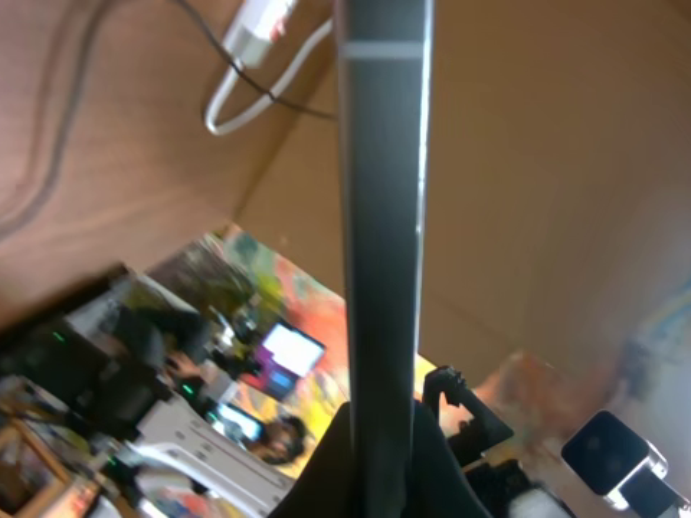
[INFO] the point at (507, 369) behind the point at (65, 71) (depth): 26 inches
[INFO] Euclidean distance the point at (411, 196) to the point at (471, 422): 11 inches
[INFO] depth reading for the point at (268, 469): 20 inches
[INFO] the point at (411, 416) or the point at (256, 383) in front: the point at (411, 416)
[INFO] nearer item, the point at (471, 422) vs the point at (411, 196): the point at (411, 196)
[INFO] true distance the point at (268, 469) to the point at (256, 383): 90 inches
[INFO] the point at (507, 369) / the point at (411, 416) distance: 40 inches
